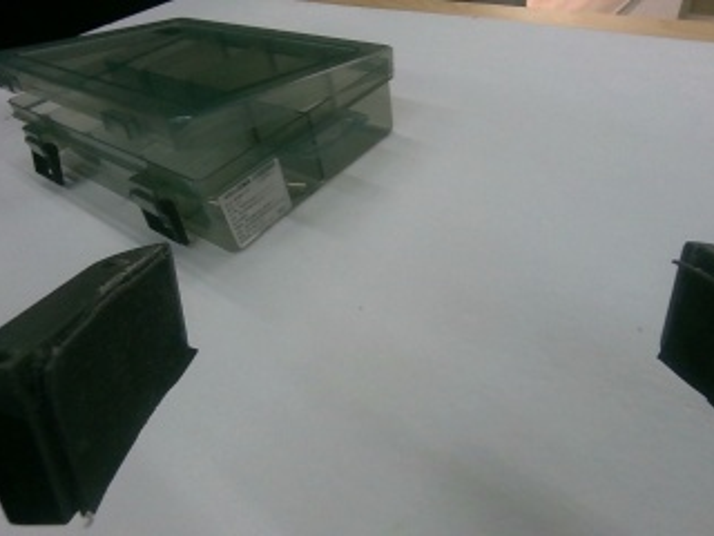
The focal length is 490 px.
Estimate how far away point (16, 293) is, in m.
0.223
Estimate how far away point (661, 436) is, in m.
0.136
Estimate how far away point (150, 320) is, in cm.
7.9
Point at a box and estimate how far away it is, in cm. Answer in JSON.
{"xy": [193, 123], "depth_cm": 19.0}
